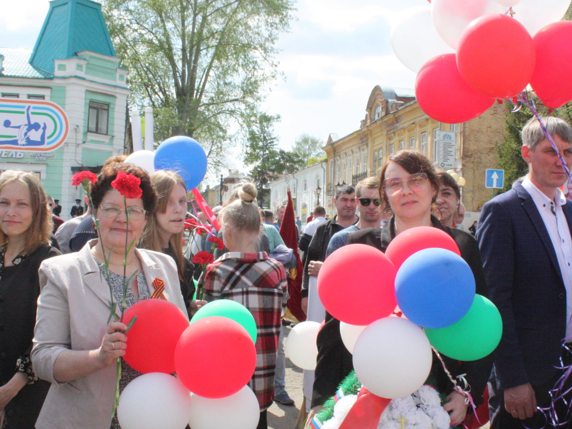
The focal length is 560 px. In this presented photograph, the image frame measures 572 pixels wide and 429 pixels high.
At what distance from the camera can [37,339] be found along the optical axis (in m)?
2.10

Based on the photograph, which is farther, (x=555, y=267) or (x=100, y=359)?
(x=555, y=267)

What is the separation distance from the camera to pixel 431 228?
1960 mm

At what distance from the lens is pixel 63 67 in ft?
77.0

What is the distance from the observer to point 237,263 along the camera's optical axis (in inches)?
122

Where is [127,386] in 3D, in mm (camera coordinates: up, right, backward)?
(-605, -556, -1964)

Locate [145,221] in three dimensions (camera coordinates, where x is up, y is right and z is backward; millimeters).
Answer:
(-30, -583, -2345)

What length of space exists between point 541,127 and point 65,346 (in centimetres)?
225

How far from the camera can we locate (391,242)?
2133 millimetres

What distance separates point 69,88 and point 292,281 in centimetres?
2111

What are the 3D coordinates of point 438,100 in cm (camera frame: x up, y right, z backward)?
(49, 66, -246)

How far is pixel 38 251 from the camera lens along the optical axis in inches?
110

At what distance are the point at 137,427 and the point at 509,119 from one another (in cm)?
2671

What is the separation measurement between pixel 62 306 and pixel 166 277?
0.45 metres

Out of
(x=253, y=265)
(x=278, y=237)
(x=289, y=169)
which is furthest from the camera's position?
(x=289, y=169)

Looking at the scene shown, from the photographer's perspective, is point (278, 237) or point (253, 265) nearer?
point (253, 265)

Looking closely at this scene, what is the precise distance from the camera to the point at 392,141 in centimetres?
3826

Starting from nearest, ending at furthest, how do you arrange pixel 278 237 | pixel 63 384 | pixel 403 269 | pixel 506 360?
pixel 403 269 < pixel 63 384 < pixel 506 360 < pixel 278 237

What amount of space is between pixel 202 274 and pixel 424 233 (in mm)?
1632

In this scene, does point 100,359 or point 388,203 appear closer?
point 100,359

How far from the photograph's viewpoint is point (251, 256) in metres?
3.11

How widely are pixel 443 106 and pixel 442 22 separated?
0.38 meters

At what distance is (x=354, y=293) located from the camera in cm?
185
